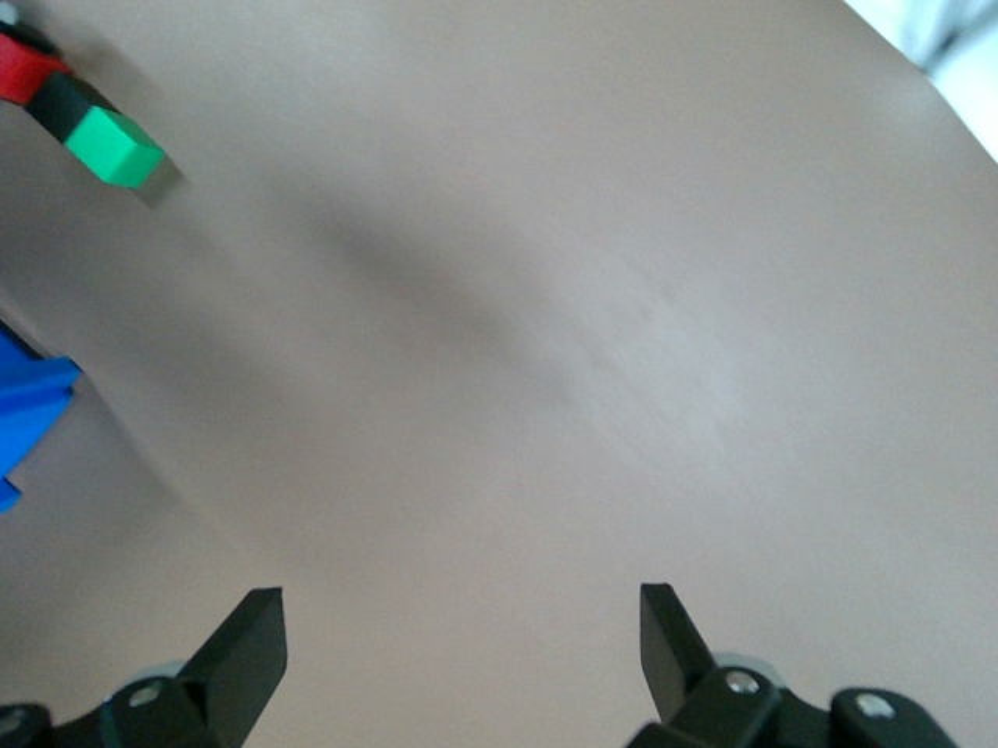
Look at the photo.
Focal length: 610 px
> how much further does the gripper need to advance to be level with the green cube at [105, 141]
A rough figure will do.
259 millimeters.
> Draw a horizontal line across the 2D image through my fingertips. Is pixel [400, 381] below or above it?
Above.
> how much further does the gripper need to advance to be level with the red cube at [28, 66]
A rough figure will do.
249 millimeters.
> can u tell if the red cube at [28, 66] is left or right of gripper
Left.
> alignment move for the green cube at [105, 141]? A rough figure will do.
251 millimeters left, then 188 millimeters up.
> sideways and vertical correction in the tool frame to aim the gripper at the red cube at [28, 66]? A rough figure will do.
288 millimeters left, then 230 millimeters up.
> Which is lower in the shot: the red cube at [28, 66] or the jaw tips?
The jaw tips.
